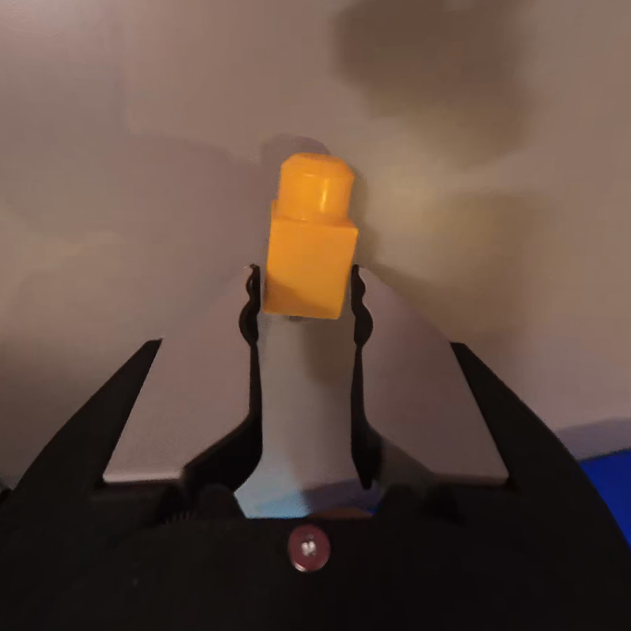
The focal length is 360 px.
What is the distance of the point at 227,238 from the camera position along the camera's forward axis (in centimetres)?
15.5

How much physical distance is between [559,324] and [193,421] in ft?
0.670

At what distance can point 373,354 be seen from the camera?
90 mm

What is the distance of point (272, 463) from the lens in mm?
240

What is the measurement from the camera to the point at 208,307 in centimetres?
10.5

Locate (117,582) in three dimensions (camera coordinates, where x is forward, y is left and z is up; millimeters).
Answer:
(47, 26, -34)

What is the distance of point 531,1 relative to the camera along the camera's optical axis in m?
0.121

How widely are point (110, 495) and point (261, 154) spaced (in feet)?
0.404

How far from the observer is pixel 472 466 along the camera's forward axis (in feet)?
0.218

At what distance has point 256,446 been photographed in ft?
0.257

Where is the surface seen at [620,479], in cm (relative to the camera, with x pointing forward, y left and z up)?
(25.2, -20.5, -10.9)

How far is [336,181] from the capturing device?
118mm

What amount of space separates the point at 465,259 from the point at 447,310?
28 mm

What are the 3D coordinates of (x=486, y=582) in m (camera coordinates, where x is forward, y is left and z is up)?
(0.049, -0.022, -0.034)

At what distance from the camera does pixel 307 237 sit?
0.123 metres

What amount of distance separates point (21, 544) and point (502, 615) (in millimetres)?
67

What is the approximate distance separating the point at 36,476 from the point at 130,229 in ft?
0.370
